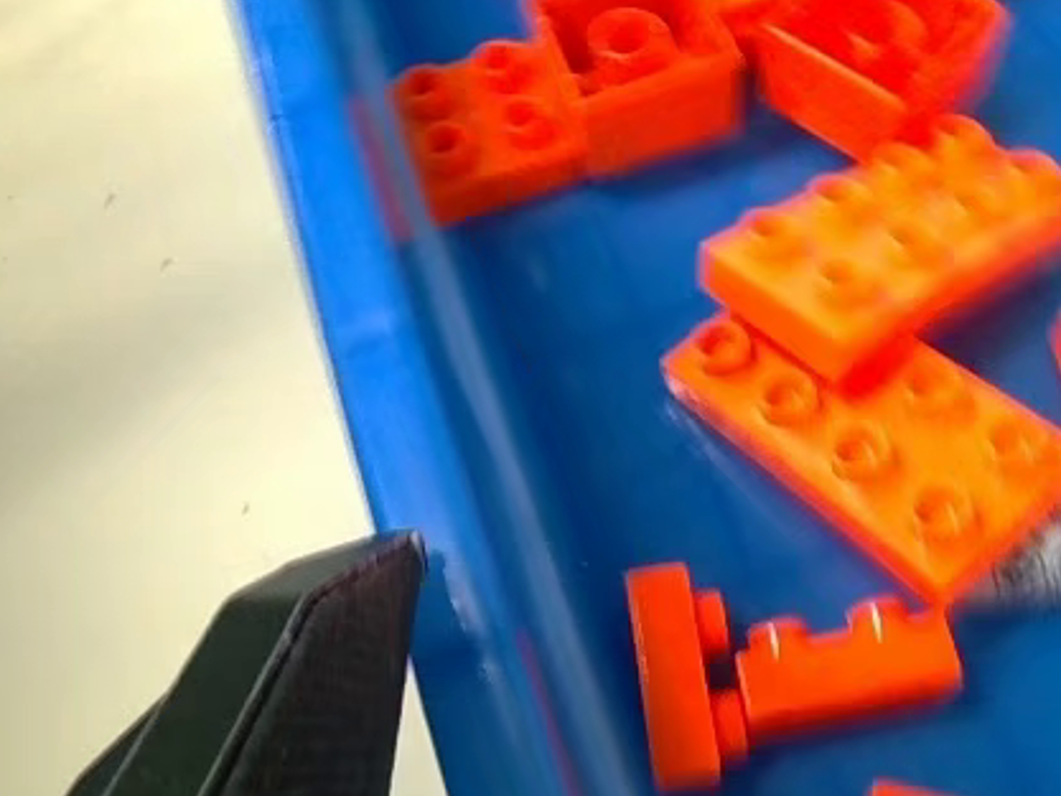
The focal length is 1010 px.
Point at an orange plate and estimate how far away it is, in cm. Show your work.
Location: (929, 469)
Edges: (807, 503), (930, 351)
Size in the image = √((930 - 807)² + (503 - 351)²) = 196 px
Physical size ≈ 3.1 cm
Depth = focal length × physical size / size in the image = 1010 × 3.1 / 196 = 16.0 cm
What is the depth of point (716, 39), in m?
0.182
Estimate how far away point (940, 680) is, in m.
0.138
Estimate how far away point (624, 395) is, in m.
0.172
